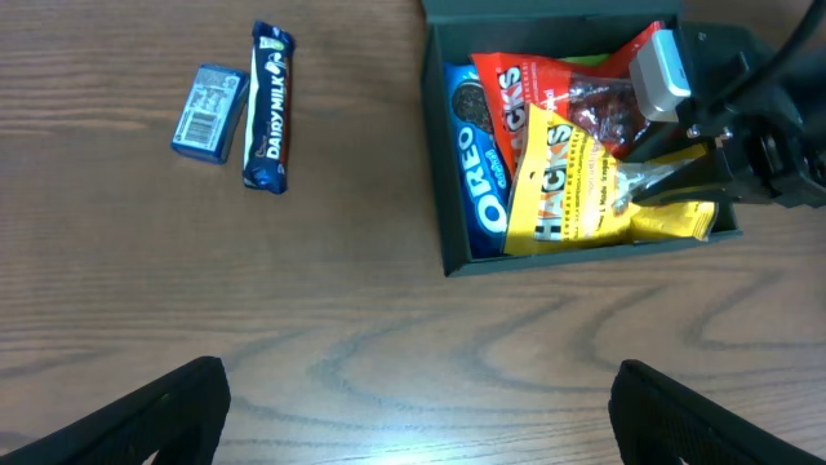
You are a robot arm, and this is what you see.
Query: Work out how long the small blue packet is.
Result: 8.1 cm.
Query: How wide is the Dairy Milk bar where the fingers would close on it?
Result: 3.4 cm.
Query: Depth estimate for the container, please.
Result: 31.0 cm.
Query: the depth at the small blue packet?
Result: 33.6 cm.
